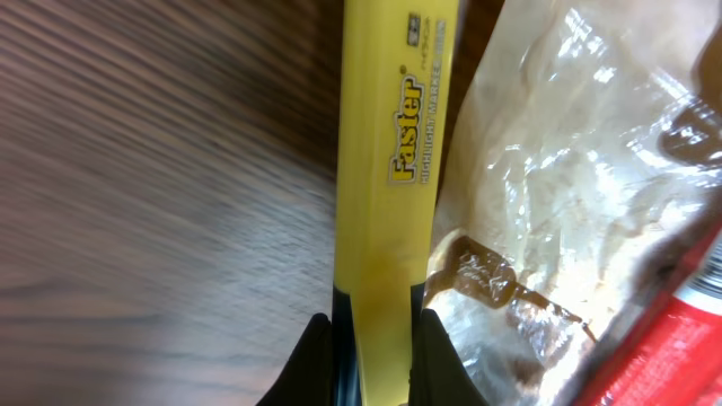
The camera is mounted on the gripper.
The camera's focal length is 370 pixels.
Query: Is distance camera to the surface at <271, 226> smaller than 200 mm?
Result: yes
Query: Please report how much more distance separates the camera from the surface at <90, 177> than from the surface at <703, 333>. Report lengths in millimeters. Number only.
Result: 20
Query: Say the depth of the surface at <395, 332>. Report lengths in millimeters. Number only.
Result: 78
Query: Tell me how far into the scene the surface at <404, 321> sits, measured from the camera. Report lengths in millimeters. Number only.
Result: 78
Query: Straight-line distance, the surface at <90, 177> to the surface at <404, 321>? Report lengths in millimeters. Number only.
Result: 98
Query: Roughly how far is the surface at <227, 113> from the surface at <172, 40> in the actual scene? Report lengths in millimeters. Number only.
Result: 22
